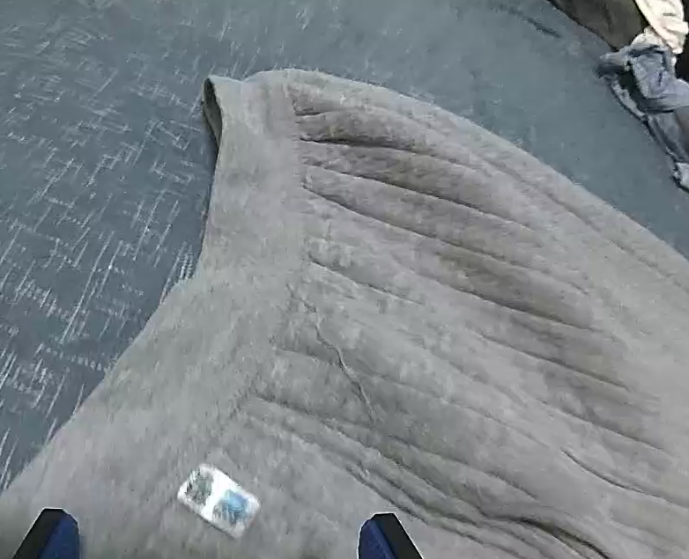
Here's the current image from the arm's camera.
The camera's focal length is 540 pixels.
How far do you reckon the small label @ (218, 501) is from the grey fleece garment @ (392, 320)? (Unit: inches) Round it.
4
Which is the far one, point (74, 227) or the small label @ (218, 501)?
point (74, 227)
Depth of the grey fleece garment @ (392, 320) from the viewer? (Unit: inches) Round it.
8
Say which is nearer to the lens: point (316, 211) or point (530, 497).
point (530, 497)
How distant is point (530, 497) from point (518, 224)? (Unit: inches) Round it.
5
Which of the two, point (518, 224) or point (96, 499), is further from the camera?
point (518, 224)
Can you tell how far point (402, 472) is from the camera? (Unit: inches) Round it.
7
